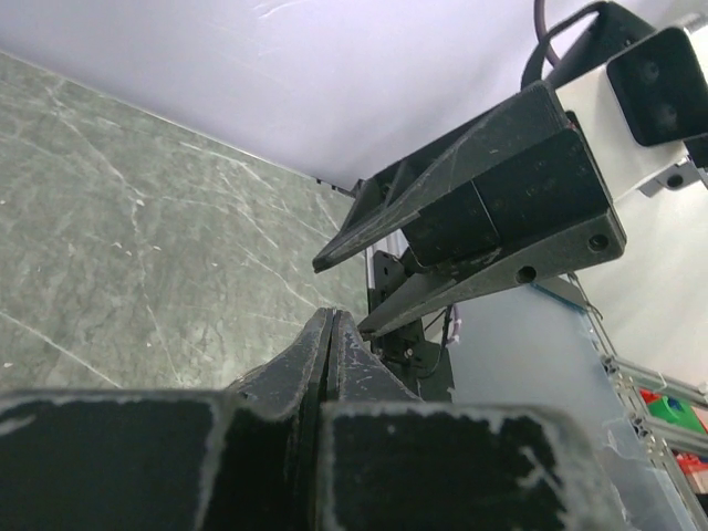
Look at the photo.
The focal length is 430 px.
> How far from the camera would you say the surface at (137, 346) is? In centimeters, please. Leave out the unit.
41.2
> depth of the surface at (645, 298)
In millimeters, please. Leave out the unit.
1208
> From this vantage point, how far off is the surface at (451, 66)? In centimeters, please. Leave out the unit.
68.1
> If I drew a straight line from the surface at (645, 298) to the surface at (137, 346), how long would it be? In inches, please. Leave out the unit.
51.3
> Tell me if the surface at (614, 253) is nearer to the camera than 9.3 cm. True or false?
False
